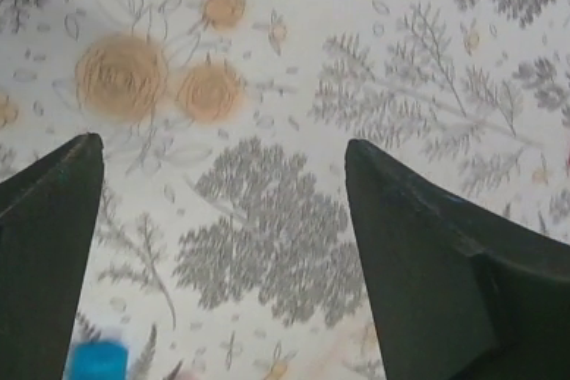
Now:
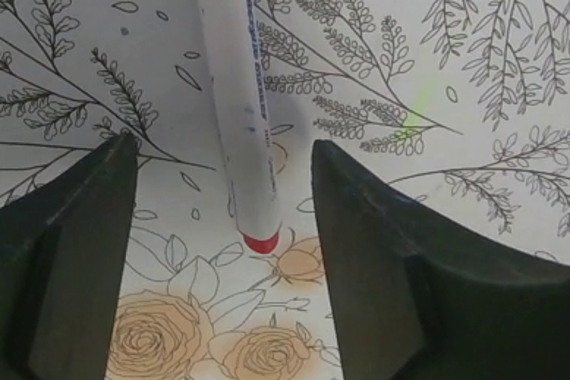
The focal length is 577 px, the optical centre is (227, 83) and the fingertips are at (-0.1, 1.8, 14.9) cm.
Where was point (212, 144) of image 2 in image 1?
out of view
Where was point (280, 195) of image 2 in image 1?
out of view
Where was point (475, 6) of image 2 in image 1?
out of view
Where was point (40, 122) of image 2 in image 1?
out of view
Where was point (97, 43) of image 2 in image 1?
out of view
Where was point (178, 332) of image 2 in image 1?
[143, 71]
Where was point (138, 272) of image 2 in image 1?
[112, 19]
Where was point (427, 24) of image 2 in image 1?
out of view
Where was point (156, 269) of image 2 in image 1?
[123, 15]
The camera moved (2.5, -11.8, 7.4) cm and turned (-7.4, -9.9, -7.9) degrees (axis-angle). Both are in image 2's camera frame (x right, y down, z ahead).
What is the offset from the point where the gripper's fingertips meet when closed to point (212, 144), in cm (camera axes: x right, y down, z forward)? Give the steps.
In image 1: out of view, so can't triangulate
Depth ≈ 15.6 cm
Right of the camera = (x - centre x) · depth / focal length = (212 - 227) · 15.6 / 577 = -0.4 cm
Down from the camera = (y - centre y) · depth / focal length = (144 - 83) · 15.6 / 577 = 1.6 cm
Offset = (right, down, depth) - fingertips = (-0.4, 1.6, 15.6) - (-0.1, 1.8, 14.9) = (-0.3, -0.2, 0.7) cm
Is that point where the fingertips would close? maybe
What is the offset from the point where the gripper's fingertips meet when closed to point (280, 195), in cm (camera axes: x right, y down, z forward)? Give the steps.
In image 1: out of view, so can't triangulate
Depth ≈ 16.5 cm
Right of the camera = (x - centre x) · depth / focal length = (280 - 227) · 16.5 / 577 = 1.5 cm
Down from the camera = (y - centre y) · depth / focal length = (195 - 83) · 16.5 / 577 = 3.2 cm
Offset = (right, down, depth) - fingertips = (1.5, 3.2, 16.5) - (-0.1, 1.8, 14.9) = (1.6, 1.4, 1.6) cm
Is that point where the fingertips would close? no
